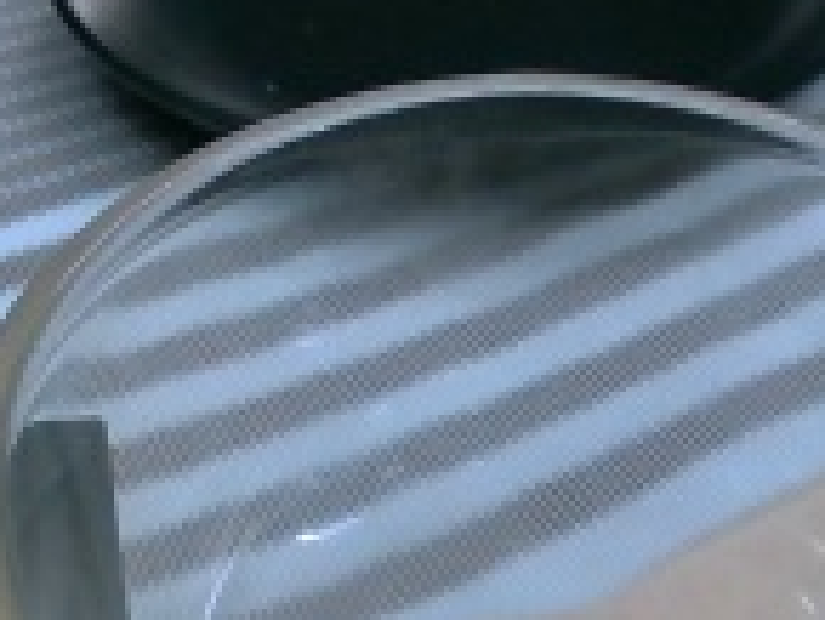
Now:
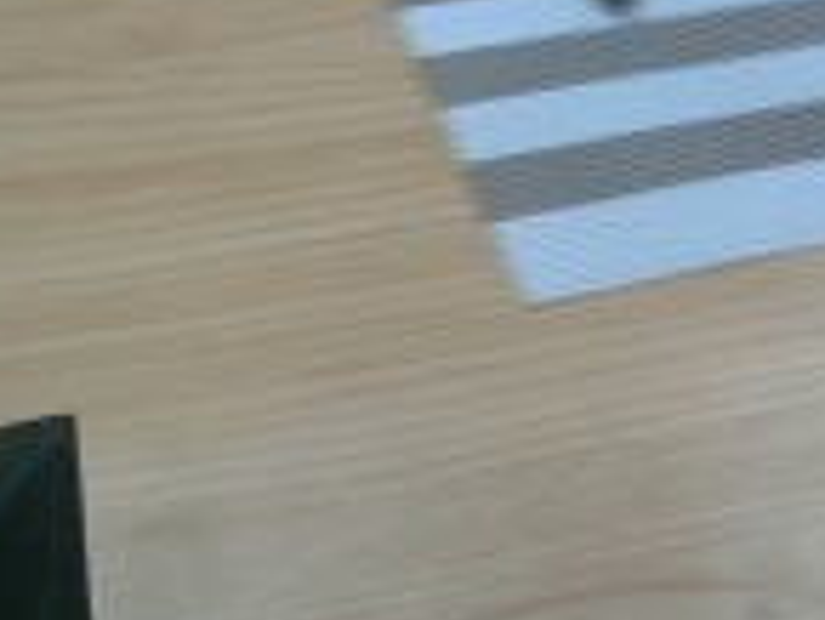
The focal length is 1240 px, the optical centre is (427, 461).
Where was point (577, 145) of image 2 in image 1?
out of view
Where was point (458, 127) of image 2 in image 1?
out of view
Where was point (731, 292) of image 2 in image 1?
out of view
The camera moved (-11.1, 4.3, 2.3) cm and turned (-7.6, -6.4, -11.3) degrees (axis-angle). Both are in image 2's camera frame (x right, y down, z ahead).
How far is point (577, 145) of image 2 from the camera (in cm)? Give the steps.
Same point in image 1: out of view, so can't triangulate
Depth ≈ 17.5 cm
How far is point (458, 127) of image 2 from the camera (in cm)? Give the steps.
Same point in image 1: out of view, so can't triangulate
Depth ≈ 17.6 cm
